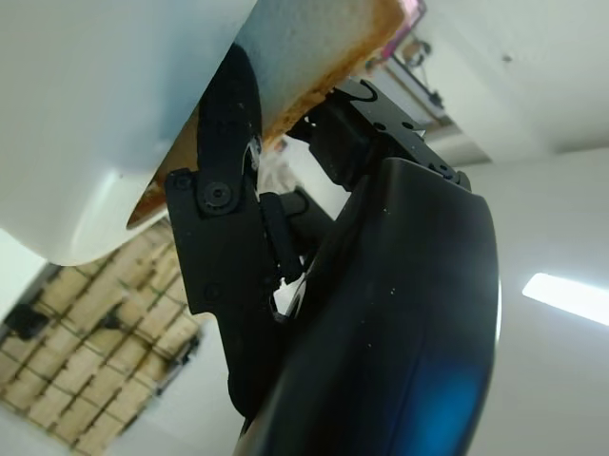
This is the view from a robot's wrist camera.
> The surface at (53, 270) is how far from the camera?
Its depth is about 286.8 cm.
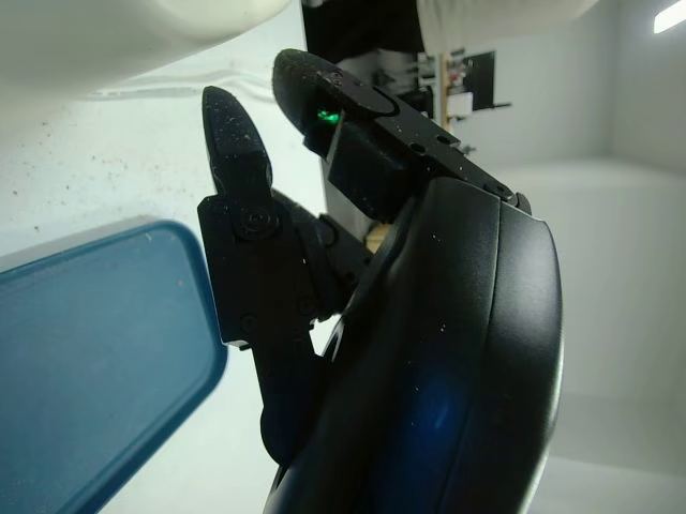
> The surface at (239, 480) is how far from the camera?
Its depth is about 36.5 cm.
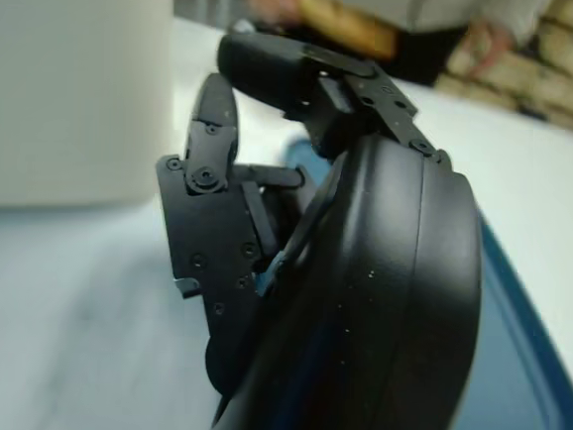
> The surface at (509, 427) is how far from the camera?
Its depth is about 15.0 cm.
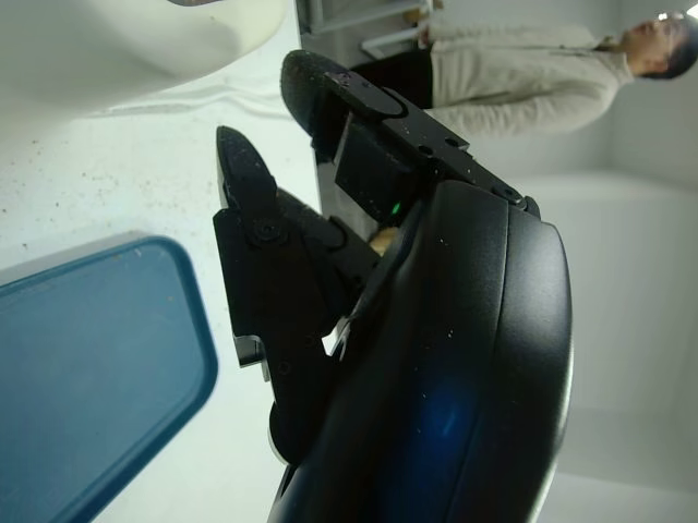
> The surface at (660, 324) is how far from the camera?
Its depth is about 273.4 cm.
